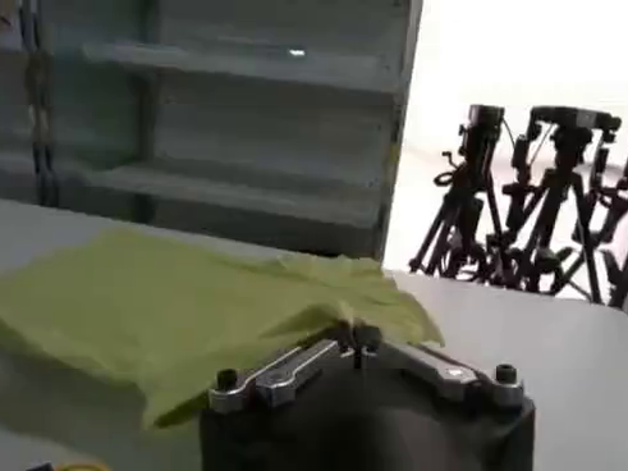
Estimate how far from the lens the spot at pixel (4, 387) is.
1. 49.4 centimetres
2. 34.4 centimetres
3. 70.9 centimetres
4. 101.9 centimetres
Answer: 2
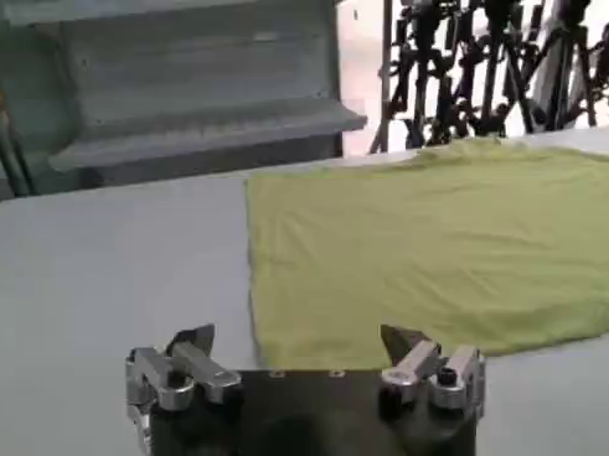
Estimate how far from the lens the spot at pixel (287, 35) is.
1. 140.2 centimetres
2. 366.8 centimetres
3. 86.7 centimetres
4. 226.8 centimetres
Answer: 1
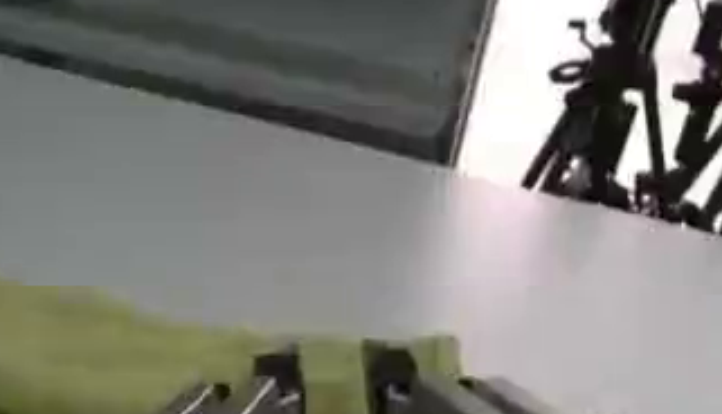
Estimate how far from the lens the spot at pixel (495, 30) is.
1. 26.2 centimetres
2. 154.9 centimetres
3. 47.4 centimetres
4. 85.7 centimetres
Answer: 2
